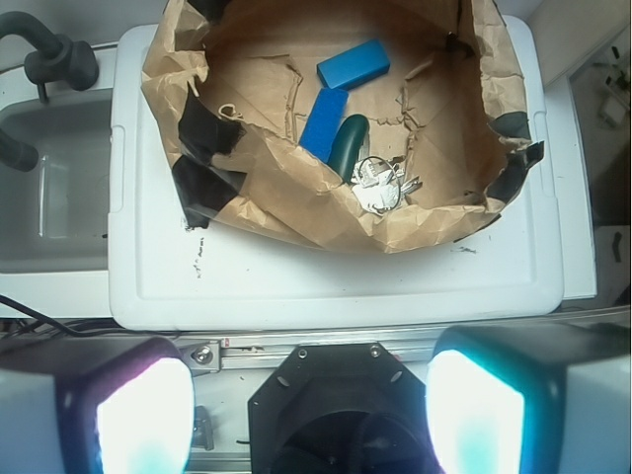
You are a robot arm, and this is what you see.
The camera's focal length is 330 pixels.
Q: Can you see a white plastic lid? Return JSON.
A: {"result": true}
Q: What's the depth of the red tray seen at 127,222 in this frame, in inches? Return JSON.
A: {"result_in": null}
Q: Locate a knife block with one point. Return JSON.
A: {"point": null}
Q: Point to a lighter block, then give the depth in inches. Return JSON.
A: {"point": [355, 64], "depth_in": 11.4}
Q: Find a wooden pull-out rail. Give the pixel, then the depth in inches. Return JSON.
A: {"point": null, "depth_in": null}
